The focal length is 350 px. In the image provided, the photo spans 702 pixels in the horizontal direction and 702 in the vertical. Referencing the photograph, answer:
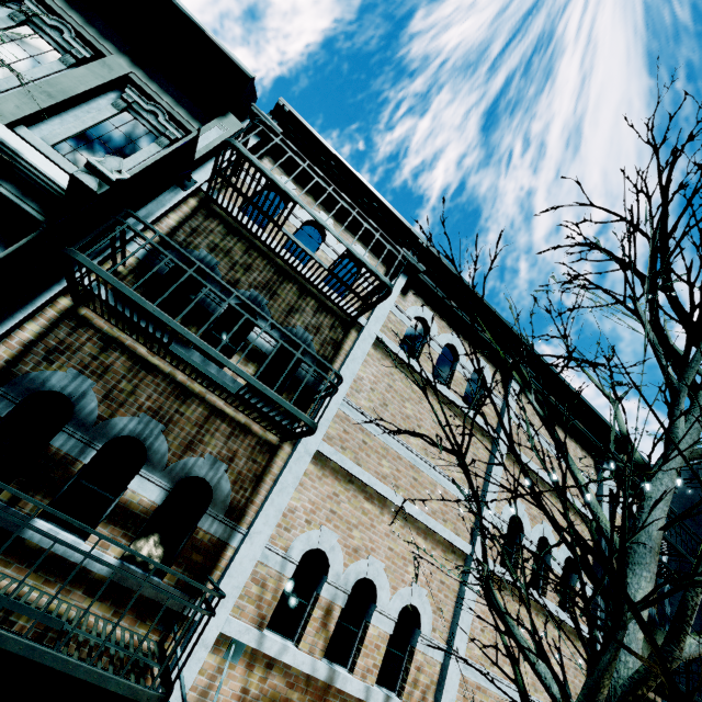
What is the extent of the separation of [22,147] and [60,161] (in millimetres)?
600

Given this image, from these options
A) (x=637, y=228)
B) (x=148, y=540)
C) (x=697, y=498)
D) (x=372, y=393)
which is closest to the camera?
(x=637, y=228)

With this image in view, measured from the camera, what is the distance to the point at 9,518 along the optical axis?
271 centimetres

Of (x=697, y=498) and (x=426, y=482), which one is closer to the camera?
(x=426, y=482)

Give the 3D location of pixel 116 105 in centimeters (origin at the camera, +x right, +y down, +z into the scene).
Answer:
(-365, -382, 547)

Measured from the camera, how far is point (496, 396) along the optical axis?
837cm

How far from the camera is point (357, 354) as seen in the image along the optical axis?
645cm

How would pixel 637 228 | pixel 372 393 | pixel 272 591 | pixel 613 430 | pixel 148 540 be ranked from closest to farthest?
1. pixel 613 430
2. pixel 637 228
3. pixel 148 540
4. pixel 272 591
5. pixel 372 393

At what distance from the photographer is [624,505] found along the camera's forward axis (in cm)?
183

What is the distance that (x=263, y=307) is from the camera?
19.4 ft

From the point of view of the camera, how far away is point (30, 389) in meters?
4.05

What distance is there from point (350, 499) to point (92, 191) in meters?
5.46

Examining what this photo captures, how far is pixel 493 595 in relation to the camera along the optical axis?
6.86 feet

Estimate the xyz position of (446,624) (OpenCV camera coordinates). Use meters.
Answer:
(1.63, 4.64, 5.96)

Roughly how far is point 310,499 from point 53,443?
3341 millimetres

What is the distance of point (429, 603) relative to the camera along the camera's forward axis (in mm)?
5883

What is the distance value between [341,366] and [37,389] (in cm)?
411

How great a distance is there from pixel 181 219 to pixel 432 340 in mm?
5370

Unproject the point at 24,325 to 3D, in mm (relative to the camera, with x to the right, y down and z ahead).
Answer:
(-3918, -310, 4215)

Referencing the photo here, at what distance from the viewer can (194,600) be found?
3.95 m

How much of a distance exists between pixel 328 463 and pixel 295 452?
26.7 inches

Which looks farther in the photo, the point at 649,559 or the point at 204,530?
the point at 204,530

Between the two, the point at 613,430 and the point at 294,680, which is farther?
the point at 294,680
